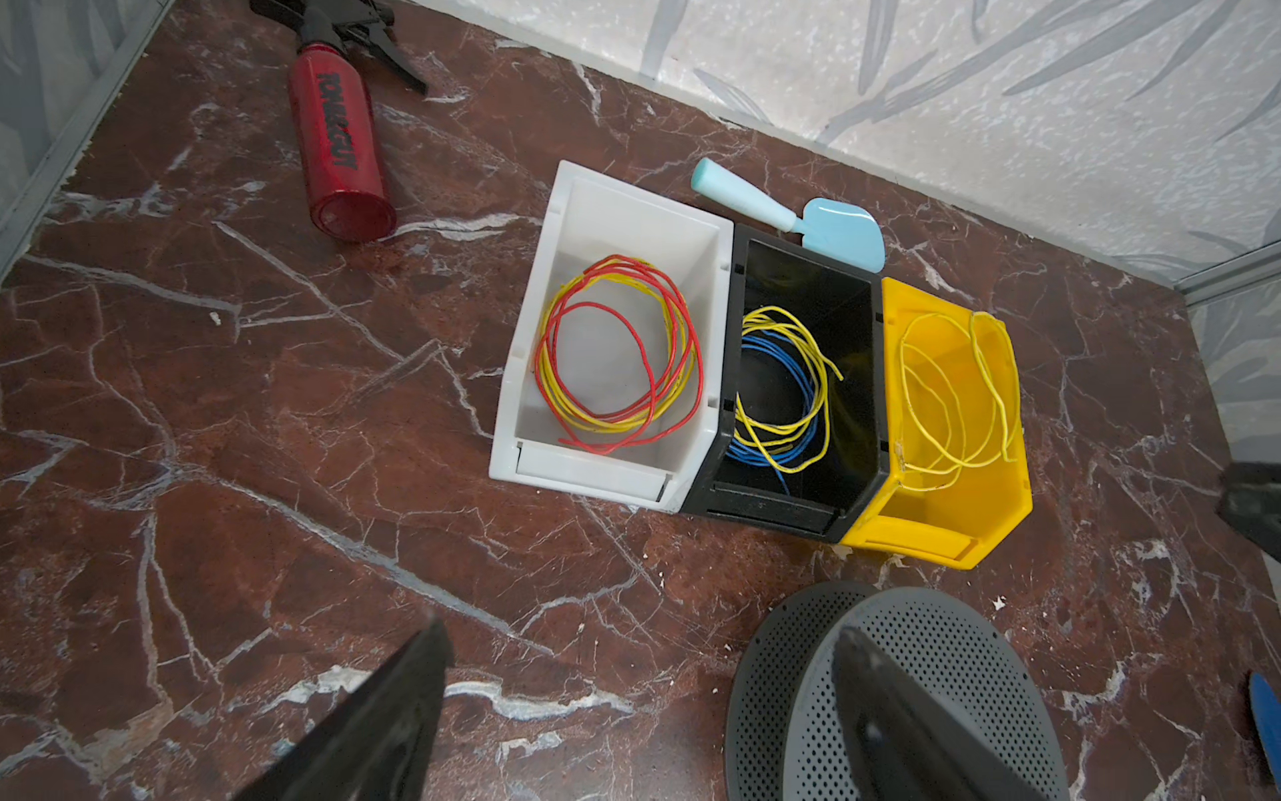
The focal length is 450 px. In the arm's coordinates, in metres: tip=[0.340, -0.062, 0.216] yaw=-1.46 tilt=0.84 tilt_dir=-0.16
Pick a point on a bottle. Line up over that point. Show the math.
Bottle: at (335, 139)
Going straight down, the gripper lands at: (539, 599)
Error right in the picture ~ -0.144 m
Error up in the picture ~ 0.250 m
Picture right, in the arm's axes = (cos(yaw), sin(yaw)) = (cos(-1.46), sin(-1.46)) = (0.111, -0.994)
Picture up, in the arm's axes = (-sin(yaw), cos(yaw)) = (0.994, 0.111)
Move = error right * picture right + error up * picture up = -0.144 * (0.111, -0.994) + 0.250 * (0.994, 0.111) = (0.233, 0.171) m
Goal = tip + move = (0.340, -0.062) + (0.233, 0.171) = (0.573, 0.109) m
Length of the move = sqrt(0.233**2 + 0.171**2) = 0.289 m
Lined up already (within 0.02 m)? 0.289 >= 0.02, so no
